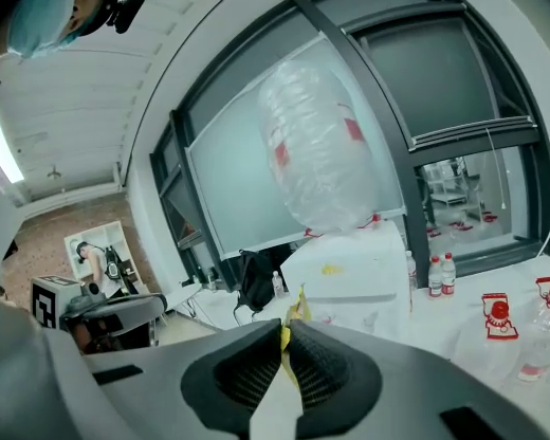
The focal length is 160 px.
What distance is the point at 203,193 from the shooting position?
175.6 cm

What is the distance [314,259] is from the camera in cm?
37.9

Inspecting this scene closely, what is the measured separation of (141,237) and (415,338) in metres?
4.028

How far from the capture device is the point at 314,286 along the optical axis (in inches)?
15.30

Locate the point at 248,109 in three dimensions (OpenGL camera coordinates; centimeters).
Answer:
(-23.3, 93.4, -122.7)

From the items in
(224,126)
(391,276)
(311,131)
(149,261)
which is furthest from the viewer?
(149,261)

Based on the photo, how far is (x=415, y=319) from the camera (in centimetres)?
49.6

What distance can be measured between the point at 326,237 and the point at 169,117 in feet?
8.054

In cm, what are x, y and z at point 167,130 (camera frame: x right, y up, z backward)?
(-157.6, 134.2, -200.7)

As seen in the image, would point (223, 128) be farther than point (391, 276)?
Yes

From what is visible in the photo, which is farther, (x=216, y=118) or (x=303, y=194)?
(x=216, y=118)

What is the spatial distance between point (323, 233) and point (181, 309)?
2.843m

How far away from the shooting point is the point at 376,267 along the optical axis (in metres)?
0.299

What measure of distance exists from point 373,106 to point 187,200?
208.8 cm

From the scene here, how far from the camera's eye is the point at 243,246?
1563 millimetres

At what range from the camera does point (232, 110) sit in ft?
4.324

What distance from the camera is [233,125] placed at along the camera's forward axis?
1339 mm
